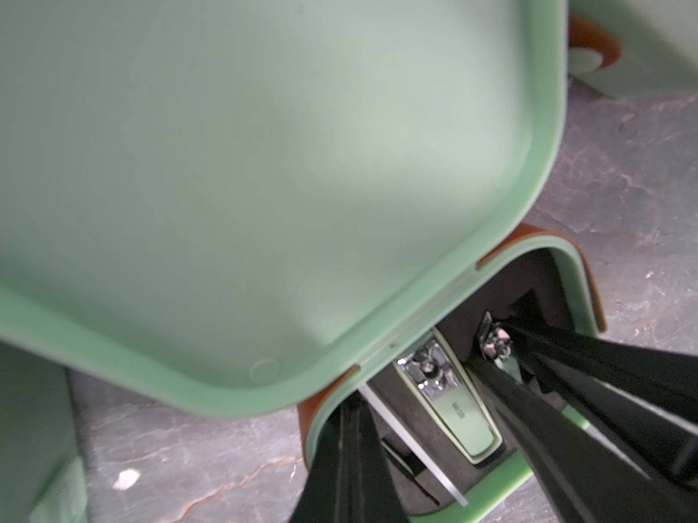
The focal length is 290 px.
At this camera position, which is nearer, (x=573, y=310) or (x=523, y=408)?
(x=523, y=408)

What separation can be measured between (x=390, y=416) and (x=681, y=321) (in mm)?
180

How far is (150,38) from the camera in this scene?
5.4 cm

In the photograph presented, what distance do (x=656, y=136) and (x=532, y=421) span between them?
11.1 centimetres

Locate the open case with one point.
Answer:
(197, 181)

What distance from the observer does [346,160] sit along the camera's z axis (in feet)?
0.230

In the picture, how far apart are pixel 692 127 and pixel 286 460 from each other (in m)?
0.200

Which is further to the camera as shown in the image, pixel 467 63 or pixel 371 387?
pixel 371 387

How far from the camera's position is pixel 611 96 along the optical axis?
96 mm

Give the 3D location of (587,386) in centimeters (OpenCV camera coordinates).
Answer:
(8.0, 3.9, 10.0)

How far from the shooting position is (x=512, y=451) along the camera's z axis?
0.137 m

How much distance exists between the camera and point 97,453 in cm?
8.9

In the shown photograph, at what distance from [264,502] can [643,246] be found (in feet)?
0.626

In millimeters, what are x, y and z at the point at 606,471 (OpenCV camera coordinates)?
(61, 47, 71)

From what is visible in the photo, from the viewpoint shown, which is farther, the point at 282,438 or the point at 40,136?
the point at 282,438

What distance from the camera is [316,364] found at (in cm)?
9.2

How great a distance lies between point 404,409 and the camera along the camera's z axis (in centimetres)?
11.0

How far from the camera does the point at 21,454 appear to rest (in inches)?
2.47
